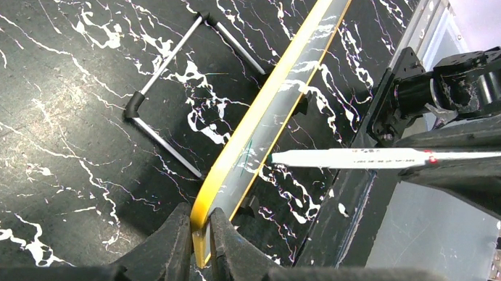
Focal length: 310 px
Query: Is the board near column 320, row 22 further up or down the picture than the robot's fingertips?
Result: up
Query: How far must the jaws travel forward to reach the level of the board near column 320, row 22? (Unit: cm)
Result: 5.8 cm
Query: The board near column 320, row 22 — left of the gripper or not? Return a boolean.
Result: false
